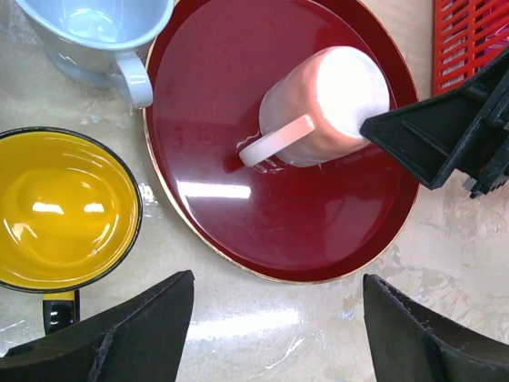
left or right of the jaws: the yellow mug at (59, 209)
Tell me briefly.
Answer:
Hmm, left.
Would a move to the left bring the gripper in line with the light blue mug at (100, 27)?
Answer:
yes
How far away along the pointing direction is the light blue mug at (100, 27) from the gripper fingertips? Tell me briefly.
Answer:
Something like 7.6 inches.
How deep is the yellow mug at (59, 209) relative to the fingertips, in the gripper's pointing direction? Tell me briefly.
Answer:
Looks like 3.6 inches.
